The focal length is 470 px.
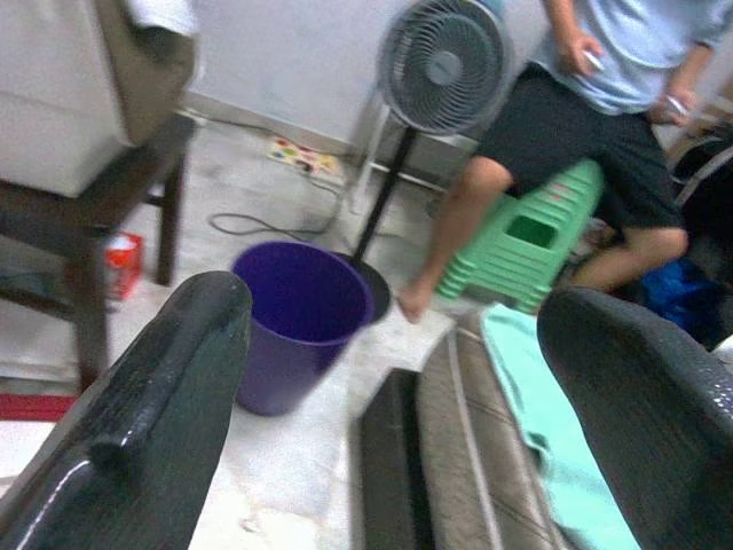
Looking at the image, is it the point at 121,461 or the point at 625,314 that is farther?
the point at 625,314

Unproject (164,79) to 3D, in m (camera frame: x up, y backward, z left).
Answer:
(0.271, -0.646, 0.281)

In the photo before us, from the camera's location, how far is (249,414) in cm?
97.7

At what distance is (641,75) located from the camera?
1.17 meters

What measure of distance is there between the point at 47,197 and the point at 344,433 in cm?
71.4

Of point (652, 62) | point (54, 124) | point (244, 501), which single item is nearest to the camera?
point (54, 124)

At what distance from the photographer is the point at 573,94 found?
1.20 meters

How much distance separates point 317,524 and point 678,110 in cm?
131.8

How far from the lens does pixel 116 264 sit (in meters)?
1.01

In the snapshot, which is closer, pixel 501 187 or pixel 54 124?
pixel 54 124

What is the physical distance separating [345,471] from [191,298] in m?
0.96

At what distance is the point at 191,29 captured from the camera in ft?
2.07

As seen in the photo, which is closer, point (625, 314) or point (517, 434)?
point (625, 314)

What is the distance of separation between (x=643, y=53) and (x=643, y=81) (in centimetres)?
7.1

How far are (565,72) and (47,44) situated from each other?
3.705 feet

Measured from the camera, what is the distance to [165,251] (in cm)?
108.5

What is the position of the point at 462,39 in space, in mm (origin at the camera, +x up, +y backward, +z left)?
(451, -889, -185)

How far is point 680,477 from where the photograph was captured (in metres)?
0.06

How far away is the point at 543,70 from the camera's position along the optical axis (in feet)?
4.01

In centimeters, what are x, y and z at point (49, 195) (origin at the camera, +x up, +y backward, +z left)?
(10.8, -63.6, 43.2)

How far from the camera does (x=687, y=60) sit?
4.083ft

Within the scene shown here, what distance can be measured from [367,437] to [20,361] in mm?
660

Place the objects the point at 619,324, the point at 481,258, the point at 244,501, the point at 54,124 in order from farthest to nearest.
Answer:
the point at 481,258 > the point at 244,501 > the point at 54,124 > the point at 619,324
